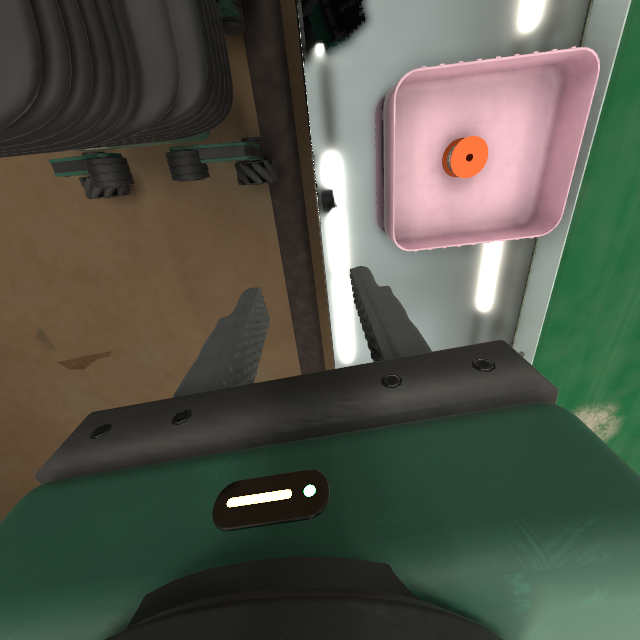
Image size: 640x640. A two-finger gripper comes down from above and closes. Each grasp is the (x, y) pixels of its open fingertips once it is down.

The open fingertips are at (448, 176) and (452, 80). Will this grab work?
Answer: No

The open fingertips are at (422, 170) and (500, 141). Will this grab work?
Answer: Yes

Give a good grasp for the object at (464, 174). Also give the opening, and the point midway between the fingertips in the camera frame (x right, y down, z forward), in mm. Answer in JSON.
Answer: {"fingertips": [[455, 188], [466, 124]], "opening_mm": 58, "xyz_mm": [144, -166, 306]}

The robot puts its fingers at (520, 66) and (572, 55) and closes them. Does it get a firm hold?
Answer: No

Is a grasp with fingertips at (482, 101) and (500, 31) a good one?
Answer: Yes

